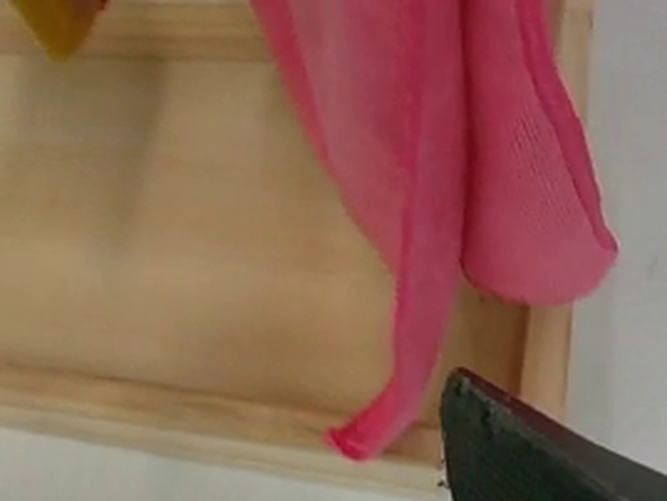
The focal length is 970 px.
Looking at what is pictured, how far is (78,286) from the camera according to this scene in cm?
47.1

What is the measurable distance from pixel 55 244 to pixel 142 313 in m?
0.065

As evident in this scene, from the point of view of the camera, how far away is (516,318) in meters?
0.439

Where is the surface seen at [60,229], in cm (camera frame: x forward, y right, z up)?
(48.8, -14.1, 1.1)

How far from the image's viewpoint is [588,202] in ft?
0.862

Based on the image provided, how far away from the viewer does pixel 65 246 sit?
1.585 feet

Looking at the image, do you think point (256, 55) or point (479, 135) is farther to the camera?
point (256, 55)

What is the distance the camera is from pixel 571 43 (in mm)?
447

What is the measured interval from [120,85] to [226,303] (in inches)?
6.04

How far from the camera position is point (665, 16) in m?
0.514

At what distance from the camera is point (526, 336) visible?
0.384 meters

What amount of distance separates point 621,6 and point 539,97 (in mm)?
331

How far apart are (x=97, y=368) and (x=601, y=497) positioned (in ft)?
1.243

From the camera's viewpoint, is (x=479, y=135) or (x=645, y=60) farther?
(x=645, y=60)

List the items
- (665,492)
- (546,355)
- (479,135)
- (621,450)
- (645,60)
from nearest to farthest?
(665,492) < (479,135) < (546,355) < (621,450) < (645,60)

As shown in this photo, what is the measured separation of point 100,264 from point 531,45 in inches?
12.47

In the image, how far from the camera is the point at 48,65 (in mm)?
542

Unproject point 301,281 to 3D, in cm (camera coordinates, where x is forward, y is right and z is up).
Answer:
(45.9, -1.6, -1.5)

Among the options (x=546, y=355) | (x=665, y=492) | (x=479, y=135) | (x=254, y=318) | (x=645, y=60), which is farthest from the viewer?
(x=645, y=60)

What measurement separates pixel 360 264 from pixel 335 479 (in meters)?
0.105

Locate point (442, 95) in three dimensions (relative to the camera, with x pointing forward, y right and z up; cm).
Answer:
(21.8, 2.3, 3.4)

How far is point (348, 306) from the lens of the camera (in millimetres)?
450

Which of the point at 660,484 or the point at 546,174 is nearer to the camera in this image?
the point at 660,484
